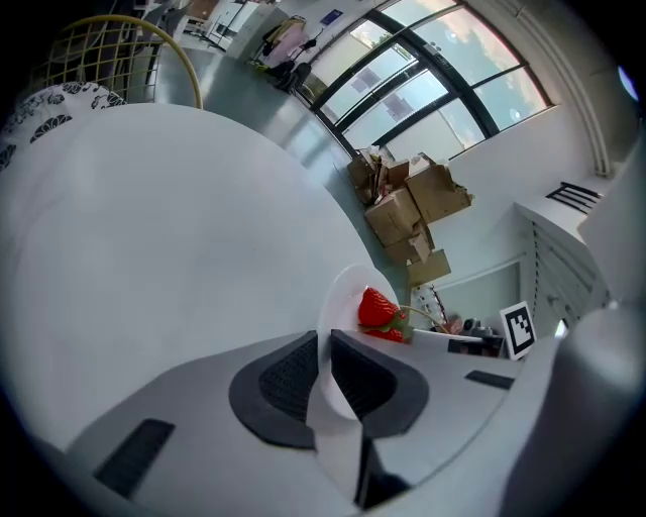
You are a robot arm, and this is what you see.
estimated depth of the spot at pixel column 431, row 144 ... 2.05 meters
the spot at pixel column 337, row 271-the spot at pixel column 333, row 165 closer to camera ... the spot at pixel column 337, row 271
depth to the spot at pixel column 380, row 232 ... 2.05 meters
camera depth of the spot at pixel column 343, row 145 ... 2.70 meters
camera-to-spot at pixel column 197, row 207 distance ... 0.09 meters
